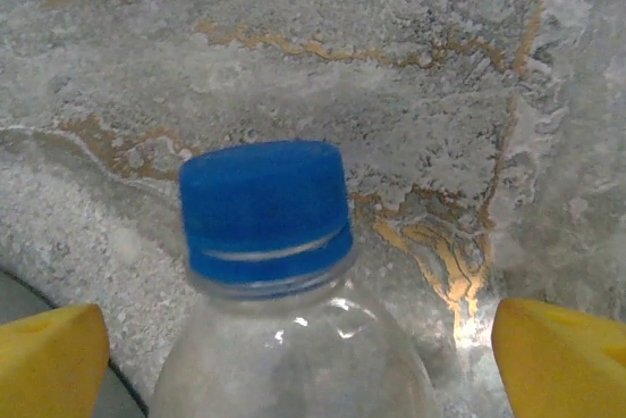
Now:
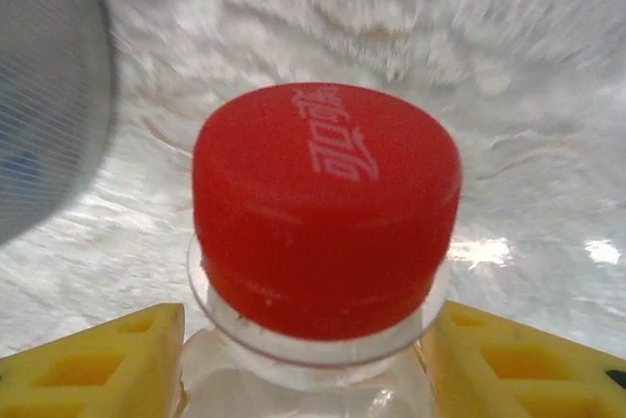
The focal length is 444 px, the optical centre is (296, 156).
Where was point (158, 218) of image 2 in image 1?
out of view
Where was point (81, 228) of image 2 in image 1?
out of view
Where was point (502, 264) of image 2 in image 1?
out of view
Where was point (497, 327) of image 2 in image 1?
on the gripper
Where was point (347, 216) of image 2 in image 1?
moved
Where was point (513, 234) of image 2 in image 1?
out of view
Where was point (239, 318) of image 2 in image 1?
moved
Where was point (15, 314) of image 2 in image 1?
out of view
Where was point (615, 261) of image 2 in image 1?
out of view
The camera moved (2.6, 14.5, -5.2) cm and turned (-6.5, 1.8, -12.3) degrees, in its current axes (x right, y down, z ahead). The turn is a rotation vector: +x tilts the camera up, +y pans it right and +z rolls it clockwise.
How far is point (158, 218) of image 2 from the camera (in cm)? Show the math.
In image 1: out of view, so can't triangulate
Depth by eye ~ 23.8 cm
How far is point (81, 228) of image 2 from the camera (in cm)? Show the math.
In image 1: out of view, so can't triangulate
Depth by eye ~ 26.2 cm
